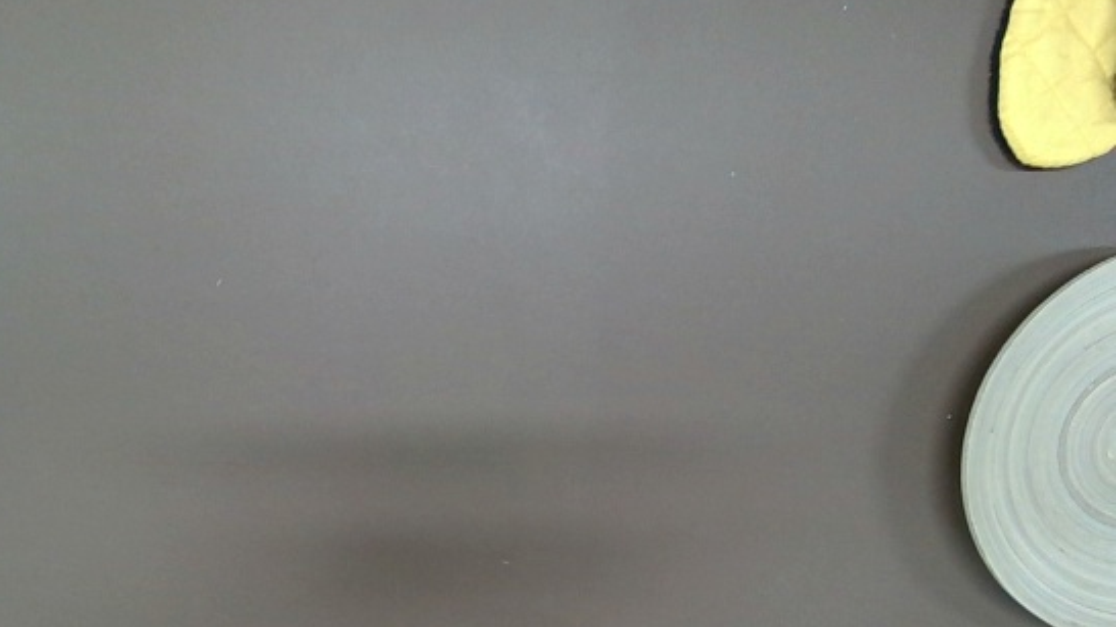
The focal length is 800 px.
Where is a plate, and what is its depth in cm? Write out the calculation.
Position in the image: (1055, 464)
Endpoints: (1038, 305), (1038, 617)
Apparent size = 617 − 305 = 312 px
Actual size ≈ 23.5 cm
Distance = focal length × actual size ÷ apparent size = 800 × 23.5 ÷ 312 = 60.3 cm
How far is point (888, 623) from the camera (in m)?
0.605
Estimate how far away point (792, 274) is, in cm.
55.9
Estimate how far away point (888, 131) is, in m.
0.541
